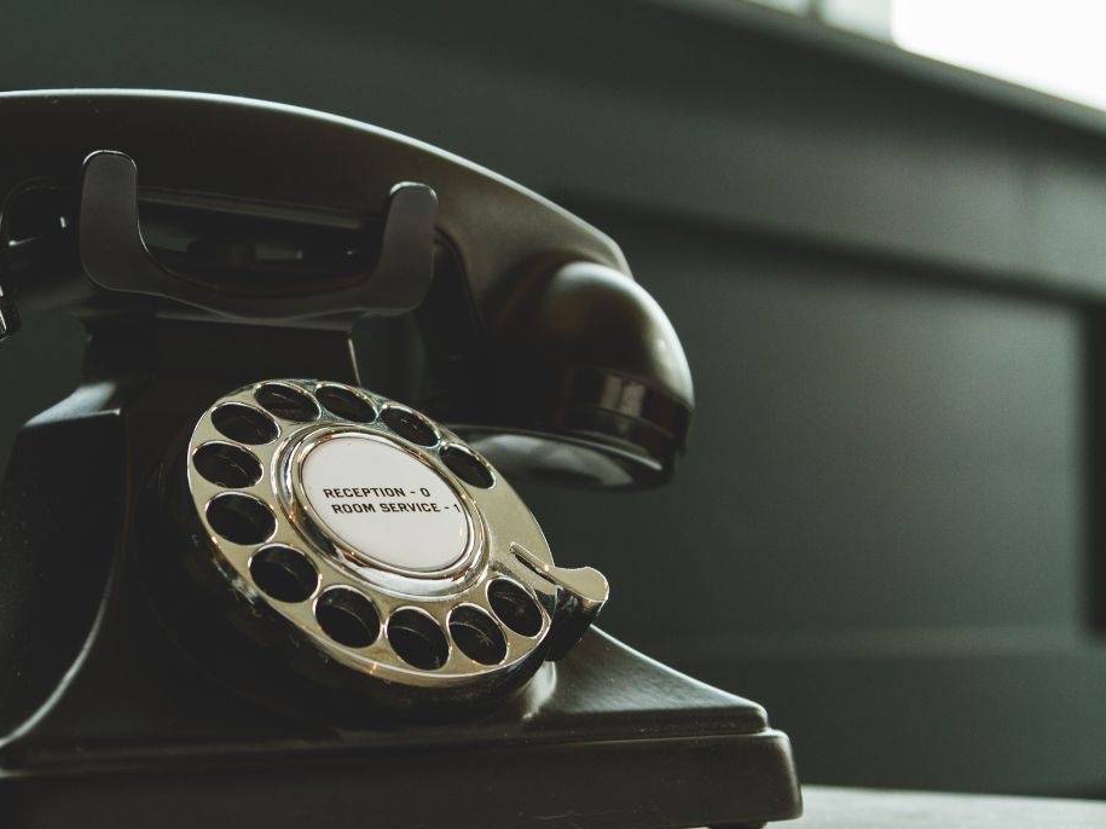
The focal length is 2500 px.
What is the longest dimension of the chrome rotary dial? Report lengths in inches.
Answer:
roughly 3.1 inches
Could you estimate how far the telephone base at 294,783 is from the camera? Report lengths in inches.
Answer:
roughly 17.5 inches
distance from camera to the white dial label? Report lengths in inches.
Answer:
roughly 19.3 inches
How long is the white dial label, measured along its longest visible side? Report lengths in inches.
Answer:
roughly 1.4 inches
